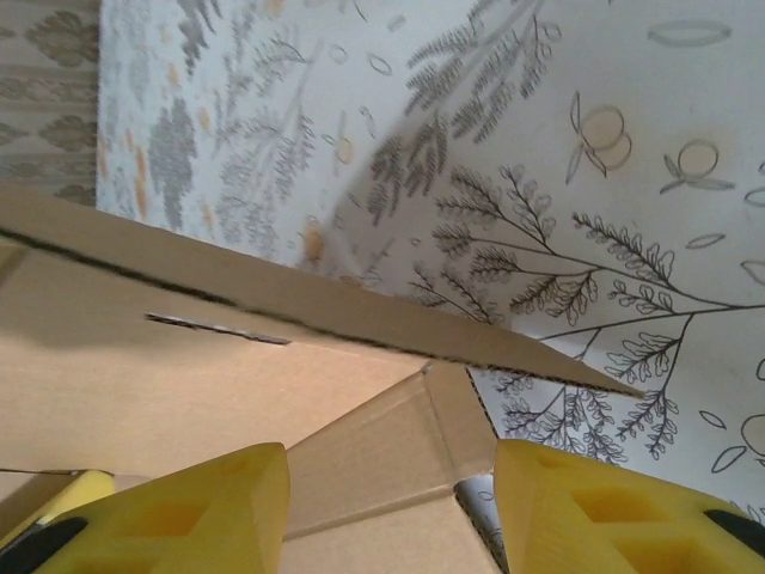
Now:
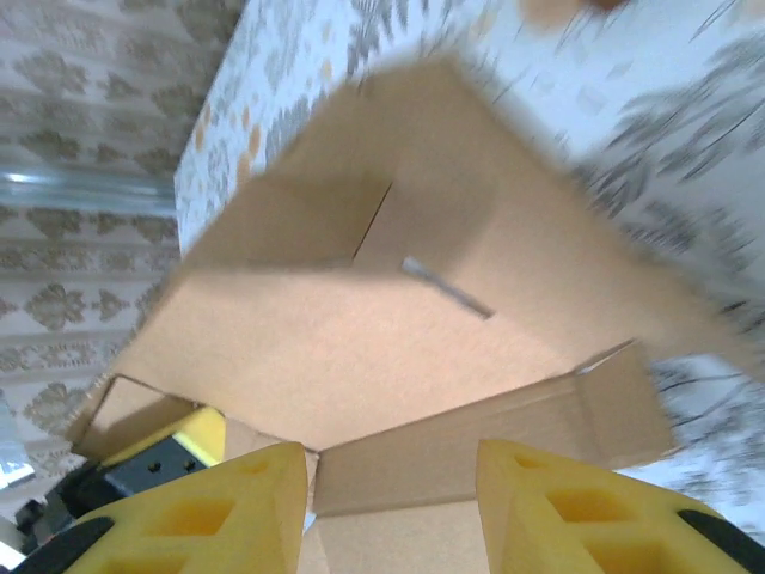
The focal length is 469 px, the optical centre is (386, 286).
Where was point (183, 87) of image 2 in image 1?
[70, 118]
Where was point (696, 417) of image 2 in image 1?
[539, 413]
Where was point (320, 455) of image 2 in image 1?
hidden
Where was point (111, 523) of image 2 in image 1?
on the gripper
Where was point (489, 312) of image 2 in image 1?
[282, 341]
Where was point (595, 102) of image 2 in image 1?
[385, 64]
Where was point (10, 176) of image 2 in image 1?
out of view
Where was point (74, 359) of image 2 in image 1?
hidden
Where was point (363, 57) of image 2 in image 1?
[196, 55]
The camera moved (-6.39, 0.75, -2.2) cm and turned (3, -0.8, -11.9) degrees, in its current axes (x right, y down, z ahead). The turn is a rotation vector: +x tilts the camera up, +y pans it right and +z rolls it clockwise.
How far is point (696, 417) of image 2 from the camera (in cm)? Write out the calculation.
Same point in image 1: (539, 413)
Lens distortion: small
With the camera's turn undone = (539, 413) rotated by (-3, 0.8, 11.9) degrees = (516, 471)
Parallax in x = 516 - 696 = -180 px
Pixels from centre = 516 - 386 = 130 px
Depth = (focal length · move right - pixels from centre · move ahead) / parallax = (469 · (-6.39) - 130 · (-2.2)) / (-180) = (-2996.91 - (-286)) / (-180) = -2710.91 / (-180) = 15.1 cm
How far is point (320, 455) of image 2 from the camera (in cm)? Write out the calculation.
Same point in image 1: hidden, so can't triangulate
Depth by eye ≈ 30.0 cm
